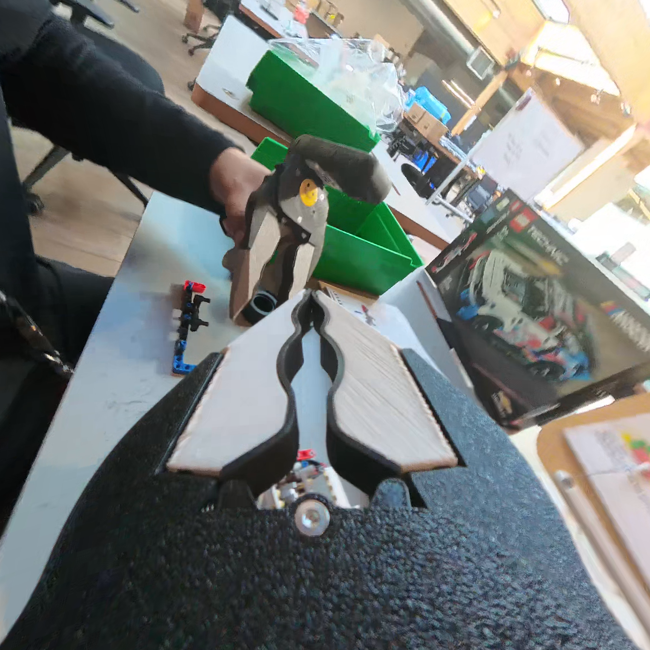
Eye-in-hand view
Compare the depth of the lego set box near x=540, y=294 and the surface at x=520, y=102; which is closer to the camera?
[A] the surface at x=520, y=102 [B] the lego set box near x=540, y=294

[B]

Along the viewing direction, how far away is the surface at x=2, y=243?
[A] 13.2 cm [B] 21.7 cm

[B]

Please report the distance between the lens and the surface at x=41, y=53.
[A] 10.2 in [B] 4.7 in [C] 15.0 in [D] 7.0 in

[A]

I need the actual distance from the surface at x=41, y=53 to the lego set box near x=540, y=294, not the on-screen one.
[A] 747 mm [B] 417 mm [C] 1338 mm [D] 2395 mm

[A]

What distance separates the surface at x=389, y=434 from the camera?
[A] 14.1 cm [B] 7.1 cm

[B]

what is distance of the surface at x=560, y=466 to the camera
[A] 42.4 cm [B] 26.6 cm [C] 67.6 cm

[A]

